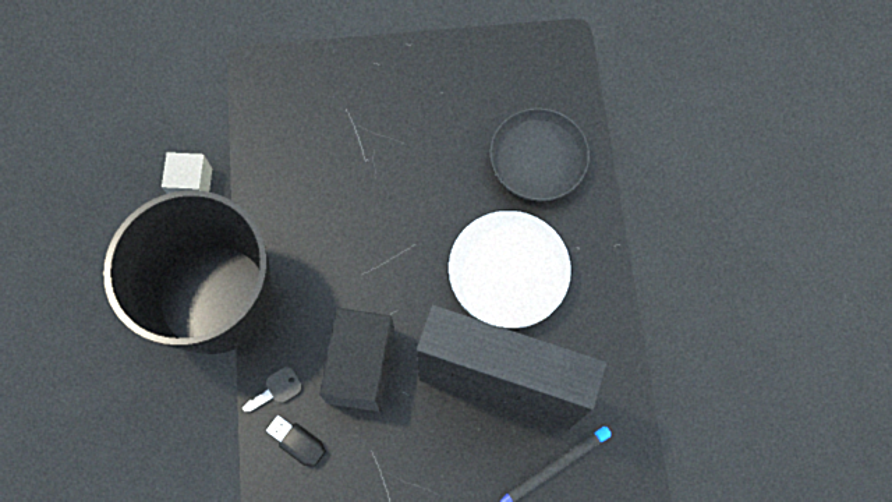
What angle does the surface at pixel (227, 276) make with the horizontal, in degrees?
Around 0°
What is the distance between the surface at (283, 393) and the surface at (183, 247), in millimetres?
Around 121 mm
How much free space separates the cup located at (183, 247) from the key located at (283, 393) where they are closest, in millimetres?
Around 28 mm
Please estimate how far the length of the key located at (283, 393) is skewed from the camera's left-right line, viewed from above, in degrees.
Around 32°
